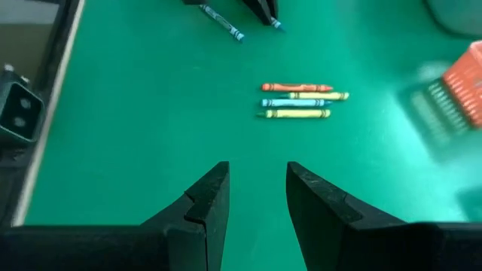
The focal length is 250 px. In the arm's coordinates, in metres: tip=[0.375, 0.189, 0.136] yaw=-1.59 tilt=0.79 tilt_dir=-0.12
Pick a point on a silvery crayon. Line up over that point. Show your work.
Silvery crayon: pixel (235, 32)
Where the gripper would land: (237, 212)
Gap right in the picture ≈ -0.004 m
Gap up in the picture ≈ 0.221 m
Picture right, in the arm's axes = (cos(yaw), sin(yaw)) = (cos(-1.59), sin(-1.59)) = (-0.019, -1.000)
Picture up, in the arm's axes = (-sin(yaw), cos(yaw)) = (1.000, -0.019)
Move = gap right * picture right + gap up * picture up = -0.004 * (-0.019, -1.000) + 0.221 * (1.000, -0.019) = (0.221, 0.000) m
Goal = tip + move = (0.375, 0.189) + (0.221, 0.000) = (0.596, 0.189) m
Length of the move = sqrt(0.221^2 + 0.000^2) = 0.221 m
Already lined up (within 0.02 m)? 0.221 >= 0.02, so no
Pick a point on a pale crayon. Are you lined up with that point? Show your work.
Pale crayon: pixel (287, 113)
Where the gripper would land: (237, 212)
Gap right in the picture ≈ 0.057 m
Gap up in the picture ≈ 0.109 m
Picture right, in the arm's axes = (cos(yaw), sin(yaw)) = (cos(-1.59), sin(-1.59)) = (-0.019, -1.000)
Picture up, in the arm's axes = (-sin(yaw), cos(yaw)) = (1.000, -0.019)
Move = gap right * picture right + gap up * picture up = 0.057 * (-0.019, -1.000) + 0.109 * (1.000, -0.019) = (0.108, -0.059) m
Goal = tip + move = (0.375, 0.189) + (0.108, -0.059) = (0.483, 0.130) m
Length of the move = sqrt(0.108^2 + (-0.059)^2) = 0.123 m
Lined up (within 0.02 m)? 0.123 >= 0.02, so no
